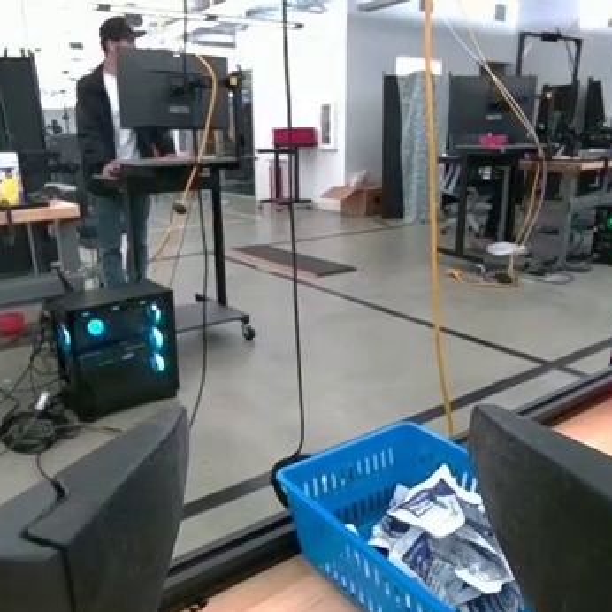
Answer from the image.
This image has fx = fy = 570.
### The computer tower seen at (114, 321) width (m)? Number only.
0.44

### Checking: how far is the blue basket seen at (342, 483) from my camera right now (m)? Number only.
0.35

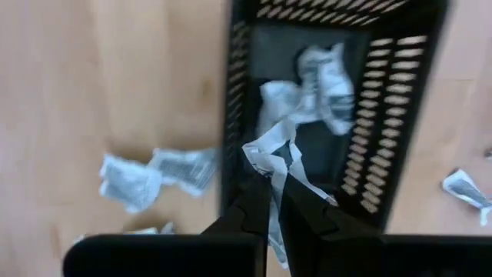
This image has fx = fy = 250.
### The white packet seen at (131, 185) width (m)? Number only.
0.05

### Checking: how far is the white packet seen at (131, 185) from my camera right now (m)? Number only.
0.19

